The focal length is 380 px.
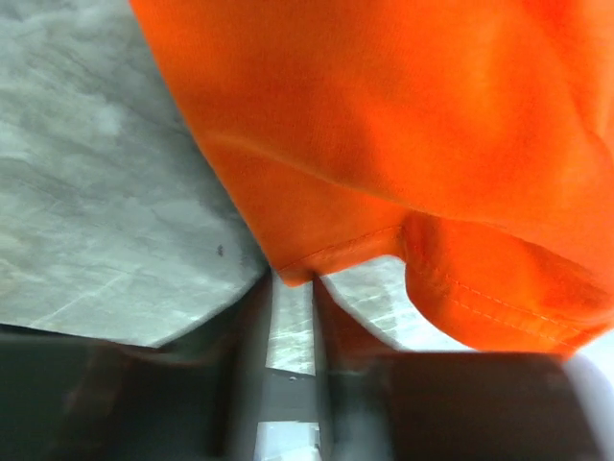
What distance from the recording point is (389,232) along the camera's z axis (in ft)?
0.435

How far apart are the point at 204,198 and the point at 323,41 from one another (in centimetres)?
5.6

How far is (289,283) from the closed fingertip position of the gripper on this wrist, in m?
0.003

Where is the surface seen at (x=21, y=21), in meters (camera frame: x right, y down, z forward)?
(-0.046, -0.034, 0.061)

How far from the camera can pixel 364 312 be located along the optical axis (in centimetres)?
21.0

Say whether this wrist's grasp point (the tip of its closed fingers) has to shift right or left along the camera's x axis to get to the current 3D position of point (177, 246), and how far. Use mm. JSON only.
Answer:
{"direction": "left", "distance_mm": 36}

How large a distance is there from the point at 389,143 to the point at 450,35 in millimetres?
22

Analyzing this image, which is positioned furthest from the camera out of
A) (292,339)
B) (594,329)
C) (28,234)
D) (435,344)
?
(435,344)

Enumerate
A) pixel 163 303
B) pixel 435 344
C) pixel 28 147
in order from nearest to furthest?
1. pixel 28 147
2. pixel 163 303
3. pixel 435 344

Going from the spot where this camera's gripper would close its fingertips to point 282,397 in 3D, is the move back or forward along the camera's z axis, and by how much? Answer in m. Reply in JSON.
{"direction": "forward", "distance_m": 0.186}

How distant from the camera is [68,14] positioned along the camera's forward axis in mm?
61

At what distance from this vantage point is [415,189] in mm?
82

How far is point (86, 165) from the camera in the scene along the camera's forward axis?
87mm

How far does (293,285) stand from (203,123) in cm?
8.4

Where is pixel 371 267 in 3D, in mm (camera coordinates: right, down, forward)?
(29, 15, 164)

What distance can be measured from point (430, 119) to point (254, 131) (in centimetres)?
3.5

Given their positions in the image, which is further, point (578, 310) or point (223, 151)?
point (578, 310)

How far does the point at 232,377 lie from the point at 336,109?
0.053 metres

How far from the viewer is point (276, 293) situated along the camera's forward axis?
6.53 inches

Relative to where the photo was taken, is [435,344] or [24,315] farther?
[435,344]

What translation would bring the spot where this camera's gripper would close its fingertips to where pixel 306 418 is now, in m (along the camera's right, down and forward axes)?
(0.007, 0.210, 0.310)

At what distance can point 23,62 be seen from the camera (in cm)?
6.6

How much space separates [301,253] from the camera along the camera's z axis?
0.133 m

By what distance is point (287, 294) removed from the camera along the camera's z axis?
0.554ft

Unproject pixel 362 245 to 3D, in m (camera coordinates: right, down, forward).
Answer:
(0.020, 0.004, 0.136)

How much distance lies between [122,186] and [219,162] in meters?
0.026

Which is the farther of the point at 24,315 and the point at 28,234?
the point at 24,315
